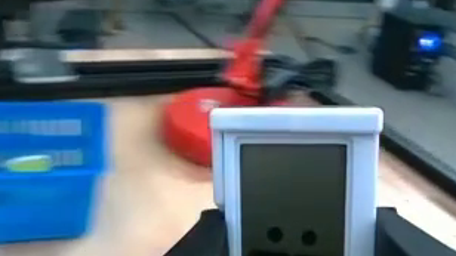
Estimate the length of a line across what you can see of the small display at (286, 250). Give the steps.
Actual size ≈ 2.2 cm
Endpoints: (242, 250), (344, 250)
Size in pixels = 344 - 242 = 102 px
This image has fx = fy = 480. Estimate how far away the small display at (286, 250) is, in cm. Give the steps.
Depth = focal length * actual size / size in pixels = 480 * 2.2 / 102 = 10.4 cm
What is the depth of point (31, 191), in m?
0.286
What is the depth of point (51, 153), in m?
0.377
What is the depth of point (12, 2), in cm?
23.0
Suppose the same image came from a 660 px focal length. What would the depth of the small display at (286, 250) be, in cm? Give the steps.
Depth = focal length * actual size / size in pixels = 660 * 2.2 / 102 = 14.2 cm
